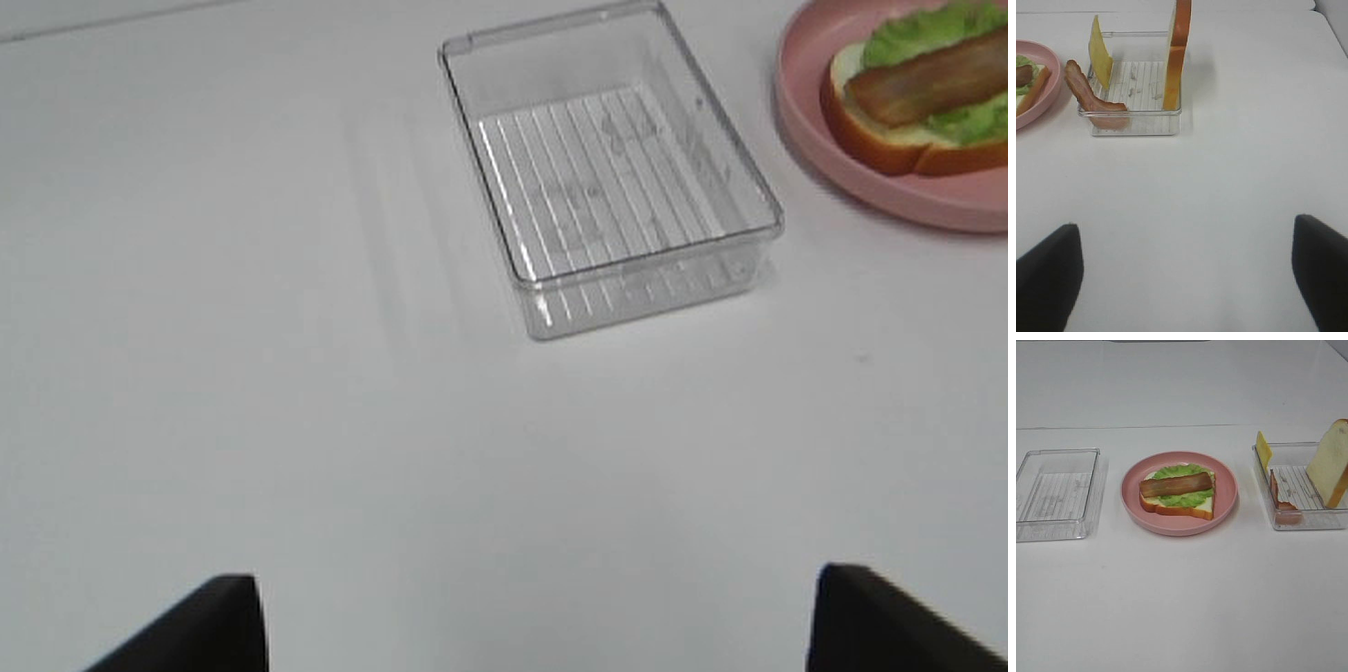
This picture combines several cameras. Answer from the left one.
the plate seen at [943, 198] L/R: right
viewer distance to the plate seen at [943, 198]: 46 cm
